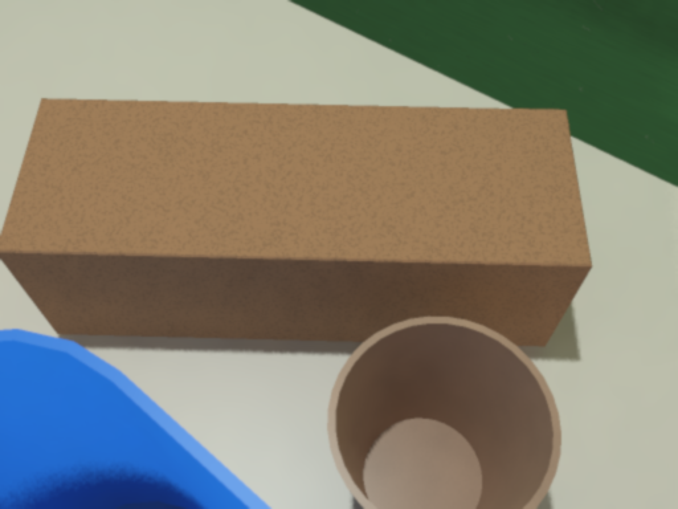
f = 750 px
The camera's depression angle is 59 degrees.
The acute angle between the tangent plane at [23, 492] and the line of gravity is 0 degrees.
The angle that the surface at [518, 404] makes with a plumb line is 9 degrees.
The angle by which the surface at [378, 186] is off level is 0 degrees.
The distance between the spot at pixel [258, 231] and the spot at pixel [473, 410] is 12 centimeters.
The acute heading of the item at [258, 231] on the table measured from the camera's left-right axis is 1 degree.
